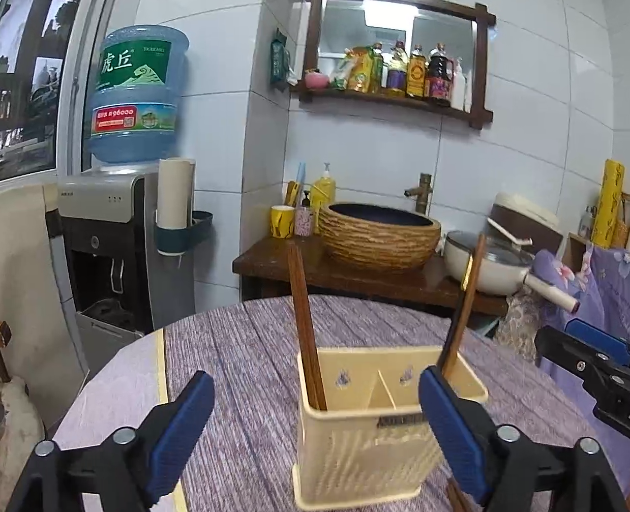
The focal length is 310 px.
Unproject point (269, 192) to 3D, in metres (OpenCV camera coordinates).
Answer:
(-0.160, -0.228, 1.092)

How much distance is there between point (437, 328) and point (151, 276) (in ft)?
2.26

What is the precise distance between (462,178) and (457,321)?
102.4 centimetres

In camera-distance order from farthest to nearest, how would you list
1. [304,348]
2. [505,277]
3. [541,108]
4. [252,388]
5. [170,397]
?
[541,108] → [505,277] → [252,388] → [170,397] → [304,348]

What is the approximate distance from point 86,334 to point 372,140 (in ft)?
3.95

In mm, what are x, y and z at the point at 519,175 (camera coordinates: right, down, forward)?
(822, -349, 1037)

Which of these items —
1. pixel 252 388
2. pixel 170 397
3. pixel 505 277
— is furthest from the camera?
pixel 505 277

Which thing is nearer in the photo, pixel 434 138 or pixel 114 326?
pixel 114 326

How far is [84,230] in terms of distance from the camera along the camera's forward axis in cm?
65.4

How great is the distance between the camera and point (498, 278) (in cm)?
72.4

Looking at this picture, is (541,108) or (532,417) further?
(541,108)

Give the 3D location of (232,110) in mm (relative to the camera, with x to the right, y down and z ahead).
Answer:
(-228, -412, 788)

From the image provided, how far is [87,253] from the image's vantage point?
699mm

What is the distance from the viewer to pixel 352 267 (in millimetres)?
875

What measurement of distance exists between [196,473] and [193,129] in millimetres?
862

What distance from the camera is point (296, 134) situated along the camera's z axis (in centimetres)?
116.5

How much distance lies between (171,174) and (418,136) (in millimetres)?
883

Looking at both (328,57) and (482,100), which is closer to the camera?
(482,100)

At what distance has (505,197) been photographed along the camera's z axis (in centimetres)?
93.3

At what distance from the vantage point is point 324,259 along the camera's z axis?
0.92 meters

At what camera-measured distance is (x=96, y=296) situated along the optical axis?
0.79 metres

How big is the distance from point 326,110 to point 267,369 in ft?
3.32

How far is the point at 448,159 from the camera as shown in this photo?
1.08 metres
